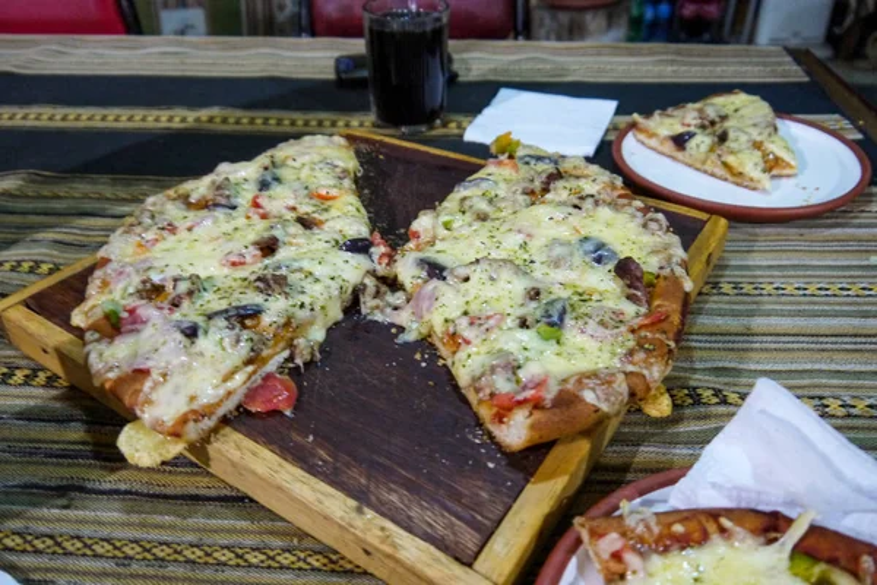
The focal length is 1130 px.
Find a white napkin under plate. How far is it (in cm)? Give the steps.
Pixel: (544, 122)
Endpoints: (472, 120), (608, 123)
Apparent span = sqrt((608 - 472)^2 + (123 - 120)^2) = 136 px
True span ≈ 13.1 cm
Distance = focal length * true span / apparent span = 1130 * 13.1 / 136 = 108.8 cm
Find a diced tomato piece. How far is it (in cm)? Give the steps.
Pixel: (272, 394)
Endpoints: (243, 402), (297, 388)
Apparent span = sqrt((297 - 243)^2 + (402 - 388)^2) = 56 px
True span ≈ 3.6 cm
Distance = focal length * true span / apparent span = 1130 * 3.6 / 56 = 72.6 cm
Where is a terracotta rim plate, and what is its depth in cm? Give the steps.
Pixel: (785, 196)
Endpoints: (624, 176), (870, 176)
Apparent span = 870 - 624 = 246 px
True span ≈ 20.8 cm
Distance = focal length * true span / apparent span = 1130 * 20.8 / 246 = 95.5 cm
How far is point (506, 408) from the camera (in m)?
0.68
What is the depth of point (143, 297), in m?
0.76
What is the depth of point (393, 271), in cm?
81.2
